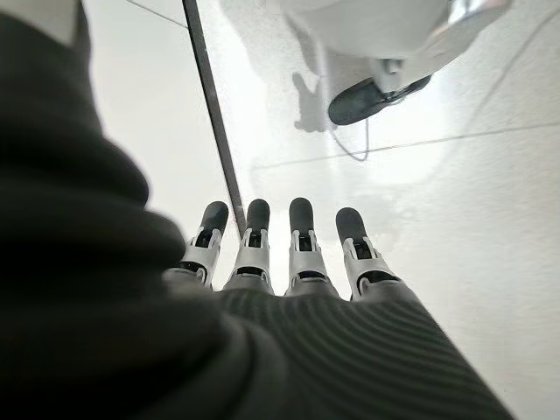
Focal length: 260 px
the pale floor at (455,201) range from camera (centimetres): 55.4
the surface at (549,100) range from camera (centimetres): 45.7
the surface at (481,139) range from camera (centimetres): 50.9
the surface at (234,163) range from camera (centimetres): 64.3
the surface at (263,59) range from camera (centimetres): 56.3
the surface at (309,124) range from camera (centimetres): 58.1
